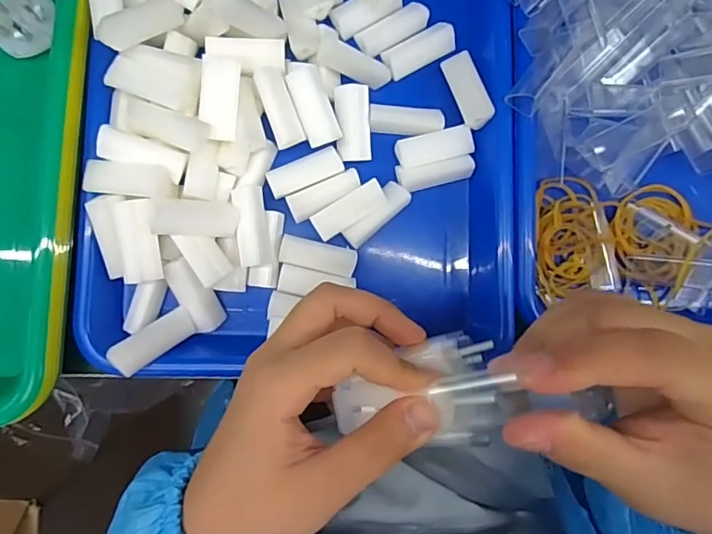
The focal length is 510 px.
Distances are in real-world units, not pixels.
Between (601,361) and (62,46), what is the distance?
299 millimetres

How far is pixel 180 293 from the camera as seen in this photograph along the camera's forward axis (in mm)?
293

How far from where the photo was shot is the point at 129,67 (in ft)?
0.87

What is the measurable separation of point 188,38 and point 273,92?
61mm

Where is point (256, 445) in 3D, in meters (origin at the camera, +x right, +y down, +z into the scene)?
(-0.041, 0.072, 0.213)

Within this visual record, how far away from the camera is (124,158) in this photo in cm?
26.5

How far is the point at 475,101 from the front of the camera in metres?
0.30

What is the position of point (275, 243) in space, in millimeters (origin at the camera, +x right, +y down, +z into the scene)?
(-49, -15, 298)

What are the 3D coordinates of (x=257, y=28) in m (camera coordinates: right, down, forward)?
(-0.057, -0.137, 0.278)

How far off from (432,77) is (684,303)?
21.2 centimetres

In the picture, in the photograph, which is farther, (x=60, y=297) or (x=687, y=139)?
(x=687, y=139)

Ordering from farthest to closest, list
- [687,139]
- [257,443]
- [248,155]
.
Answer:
[687,139]
[248,155]
[257,443]

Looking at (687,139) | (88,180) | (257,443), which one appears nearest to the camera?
(257,443)

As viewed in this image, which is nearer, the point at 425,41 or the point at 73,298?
the point at 73,298

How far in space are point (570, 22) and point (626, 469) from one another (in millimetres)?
240

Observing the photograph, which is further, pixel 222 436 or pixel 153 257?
pixel 153 257

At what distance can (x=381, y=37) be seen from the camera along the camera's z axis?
0.32 m

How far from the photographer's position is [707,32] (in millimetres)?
300

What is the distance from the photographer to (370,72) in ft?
1.02

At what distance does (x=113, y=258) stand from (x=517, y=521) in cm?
31.9

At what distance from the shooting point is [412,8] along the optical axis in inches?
12.30

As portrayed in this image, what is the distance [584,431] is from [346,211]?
0.551 feet

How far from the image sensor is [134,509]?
0.786ft
